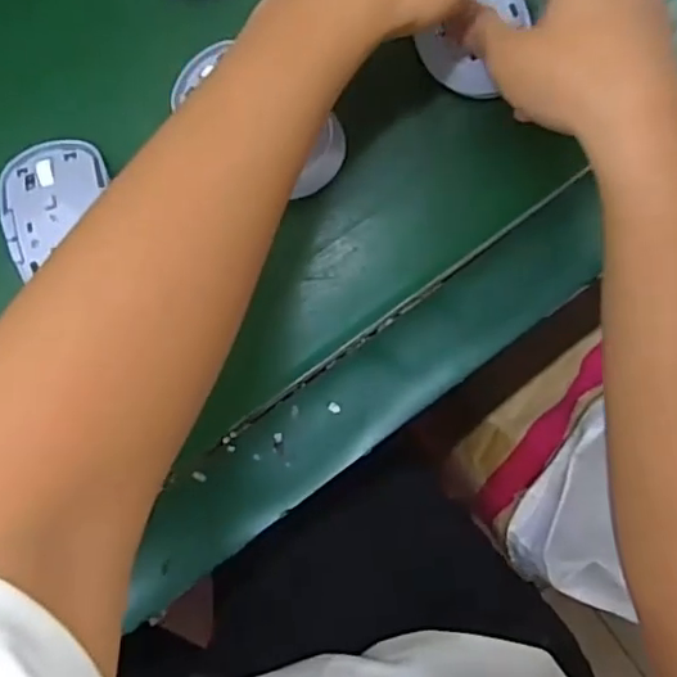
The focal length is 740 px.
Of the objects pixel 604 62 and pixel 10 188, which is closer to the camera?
pixel 604 62

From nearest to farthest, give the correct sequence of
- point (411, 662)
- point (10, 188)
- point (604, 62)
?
1. point (604, 62)
2. point (10, 188)
3. point (411, 662)

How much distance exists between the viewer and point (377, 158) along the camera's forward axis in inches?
16.74

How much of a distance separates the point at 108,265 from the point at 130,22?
239 mm

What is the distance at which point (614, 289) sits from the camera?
1.098ft

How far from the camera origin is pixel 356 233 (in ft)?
1.392

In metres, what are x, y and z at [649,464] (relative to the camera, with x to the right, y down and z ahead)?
(0.138, 0.055, 0.328)

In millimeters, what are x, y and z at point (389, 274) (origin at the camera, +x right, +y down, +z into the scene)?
(30, -38, 425)

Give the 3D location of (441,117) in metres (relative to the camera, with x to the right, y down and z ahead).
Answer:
(0.060, -0.129, 0.422)

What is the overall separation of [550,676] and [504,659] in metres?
0.035

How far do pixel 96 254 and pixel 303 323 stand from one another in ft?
0.582

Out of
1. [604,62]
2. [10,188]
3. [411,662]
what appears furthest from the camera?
[411,662]

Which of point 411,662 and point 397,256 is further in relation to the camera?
point 411,662

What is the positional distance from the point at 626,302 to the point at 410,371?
119mm

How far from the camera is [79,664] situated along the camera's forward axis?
8.58 inches

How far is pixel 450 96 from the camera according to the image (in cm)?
41.9

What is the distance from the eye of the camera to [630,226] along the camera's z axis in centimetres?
31.9

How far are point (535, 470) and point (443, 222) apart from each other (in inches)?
10.04

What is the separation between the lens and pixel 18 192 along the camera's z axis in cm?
39.4

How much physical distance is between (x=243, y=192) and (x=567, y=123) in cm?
14.6

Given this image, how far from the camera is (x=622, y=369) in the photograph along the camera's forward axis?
1.106ft

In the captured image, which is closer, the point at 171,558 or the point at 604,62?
the point at 604,62

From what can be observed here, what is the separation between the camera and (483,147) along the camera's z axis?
42.6 centimetres
